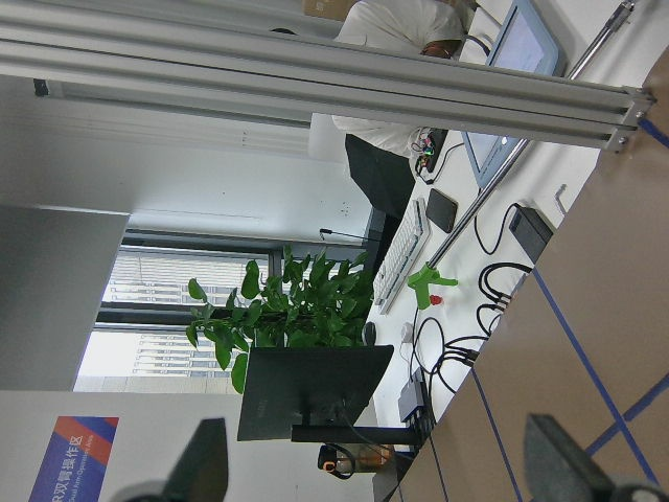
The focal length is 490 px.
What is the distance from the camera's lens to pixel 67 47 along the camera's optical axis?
0.402m

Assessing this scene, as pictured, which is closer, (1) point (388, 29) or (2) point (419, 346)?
(2) point (419, 346)

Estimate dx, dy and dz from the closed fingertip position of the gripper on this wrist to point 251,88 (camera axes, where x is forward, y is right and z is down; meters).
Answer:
(0.285, -0.090, -0.206)

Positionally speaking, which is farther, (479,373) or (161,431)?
(161,431)

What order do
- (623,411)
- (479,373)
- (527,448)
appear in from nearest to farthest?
(527,448)
(623,411)
(479,373)

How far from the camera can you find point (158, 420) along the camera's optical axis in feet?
8.329

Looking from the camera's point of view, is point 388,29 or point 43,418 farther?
point 43,418

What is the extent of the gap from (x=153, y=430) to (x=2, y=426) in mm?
721

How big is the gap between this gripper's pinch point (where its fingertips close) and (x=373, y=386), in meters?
1.030

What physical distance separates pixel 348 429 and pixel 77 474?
1766 millimetres

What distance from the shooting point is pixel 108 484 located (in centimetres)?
226.4

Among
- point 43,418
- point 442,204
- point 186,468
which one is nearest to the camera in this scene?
point 186,468

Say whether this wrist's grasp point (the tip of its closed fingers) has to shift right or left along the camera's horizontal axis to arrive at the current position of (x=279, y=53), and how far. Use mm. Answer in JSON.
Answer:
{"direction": "left", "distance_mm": 62}

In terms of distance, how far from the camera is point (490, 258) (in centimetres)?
94.8

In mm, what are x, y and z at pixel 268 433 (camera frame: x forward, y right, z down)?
(1277, -180, 479)

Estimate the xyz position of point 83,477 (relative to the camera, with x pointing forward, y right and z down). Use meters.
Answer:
(2.271, -1.191, 1.063)

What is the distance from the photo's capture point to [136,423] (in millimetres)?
2511

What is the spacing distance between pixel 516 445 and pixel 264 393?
0.595m

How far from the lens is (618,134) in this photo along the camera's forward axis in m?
0.514

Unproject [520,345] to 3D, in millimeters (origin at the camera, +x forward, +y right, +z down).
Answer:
(710, 268, 138)

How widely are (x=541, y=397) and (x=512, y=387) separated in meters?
0.072

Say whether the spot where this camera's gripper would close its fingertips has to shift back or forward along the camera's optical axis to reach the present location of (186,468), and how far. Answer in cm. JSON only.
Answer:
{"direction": "back", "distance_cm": 4.4}

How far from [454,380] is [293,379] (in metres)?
0.351

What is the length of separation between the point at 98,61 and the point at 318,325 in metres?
2.777

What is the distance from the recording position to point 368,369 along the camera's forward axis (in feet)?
3.616

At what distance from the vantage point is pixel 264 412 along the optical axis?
1.180 m

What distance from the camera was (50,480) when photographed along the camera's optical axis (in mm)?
2238
